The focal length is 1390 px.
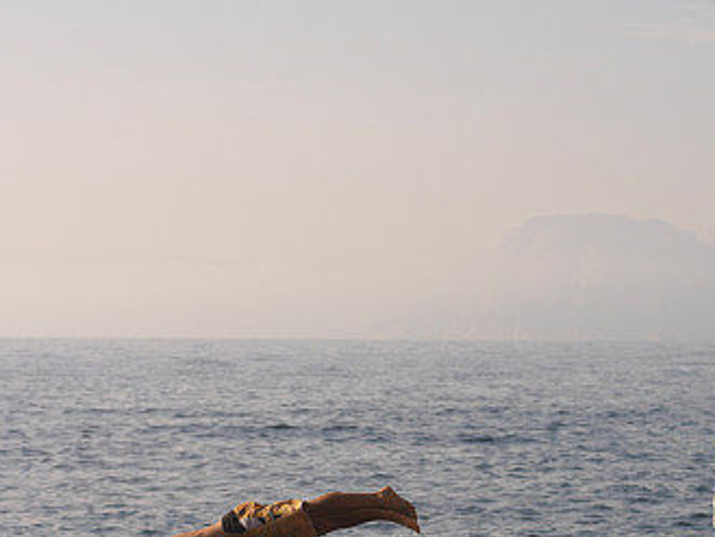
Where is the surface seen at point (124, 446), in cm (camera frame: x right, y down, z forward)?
(-1191, 923, 7269)

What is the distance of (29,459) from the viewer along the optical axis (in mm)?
67260

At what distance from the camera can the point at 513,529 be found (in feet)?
144

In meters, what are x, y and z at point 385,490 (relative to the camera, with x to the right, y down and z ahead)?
(0.31, 2.46, 15.35)

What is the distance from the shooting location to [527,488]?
2111 inches

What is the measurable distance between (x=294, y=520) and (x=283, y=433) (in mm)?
64676

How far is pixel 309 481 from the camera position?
189 ft

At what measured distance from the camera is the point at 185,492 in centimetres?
5426

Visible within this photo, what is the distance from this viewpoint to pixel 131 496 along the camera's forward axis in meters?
53.0

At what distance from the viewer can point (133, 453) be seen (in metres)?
69.3

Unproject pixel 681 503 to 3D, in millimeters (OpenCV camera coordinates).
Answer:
(11663, 8441, 48965)

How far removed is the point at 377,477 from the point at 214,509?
10900 mm

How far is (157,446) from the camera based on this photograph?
239 feet

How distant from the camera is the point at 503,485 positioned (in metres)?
54.5
